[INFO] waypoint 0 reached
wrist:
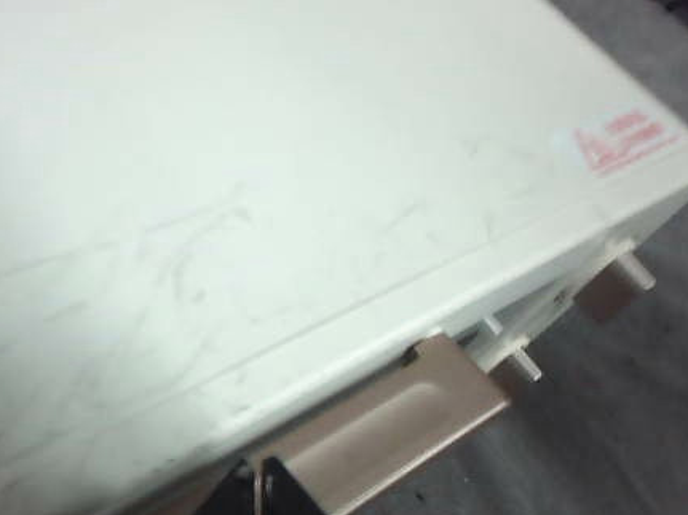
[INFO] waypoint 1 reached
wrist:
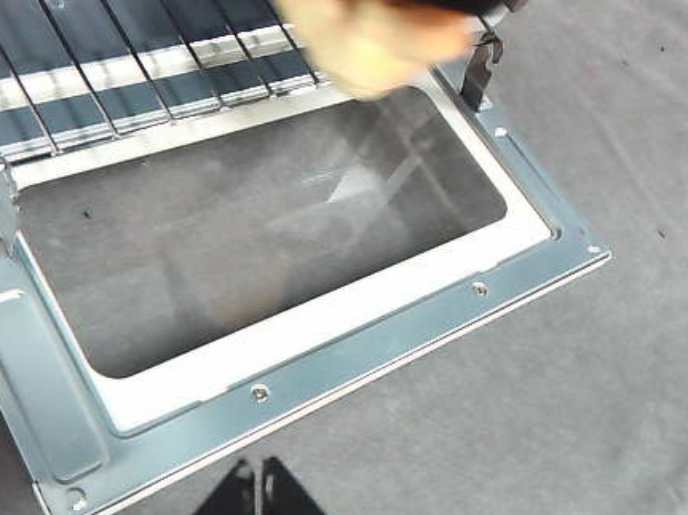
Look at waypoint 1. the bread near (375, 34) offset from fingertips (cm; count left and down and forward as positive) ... (-4, -7, +14)
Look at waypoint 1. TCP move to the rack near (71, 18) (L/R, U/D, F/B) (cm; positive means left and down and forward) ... (+9, -8, +26)
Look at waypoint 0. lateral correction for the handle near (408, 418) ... right
